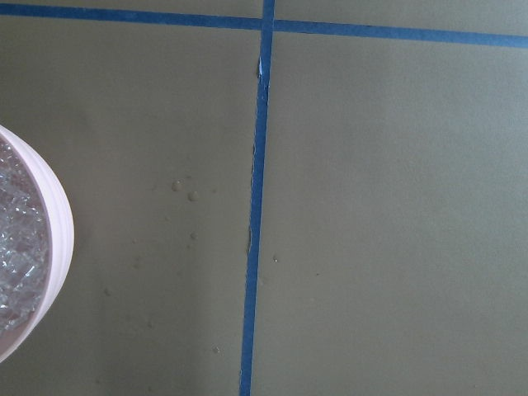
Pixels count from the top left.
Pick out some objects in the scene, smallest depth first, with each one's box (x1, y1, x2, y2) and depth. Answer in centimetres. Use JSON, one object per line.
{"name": "pink plastic bowl", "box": [0, 125, 74, 362], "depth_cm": 26.8}
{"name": "clear bubble wrap", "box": [0, 139, 50, 335], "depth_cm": 30.2}

